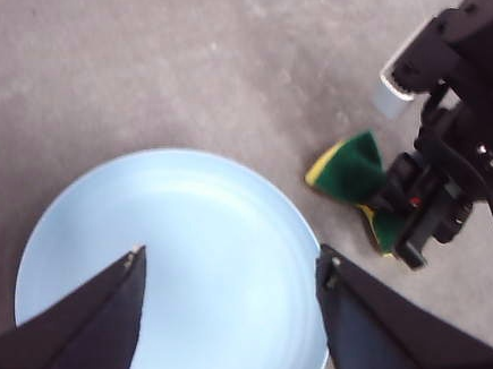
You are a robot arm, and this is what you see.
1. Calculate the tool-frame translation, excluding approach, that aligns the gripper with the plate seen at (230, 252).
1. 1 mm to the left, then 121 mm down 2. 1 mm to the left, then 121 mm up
1
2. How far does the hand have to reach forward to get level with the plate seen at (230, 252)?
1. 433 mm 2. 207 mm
2
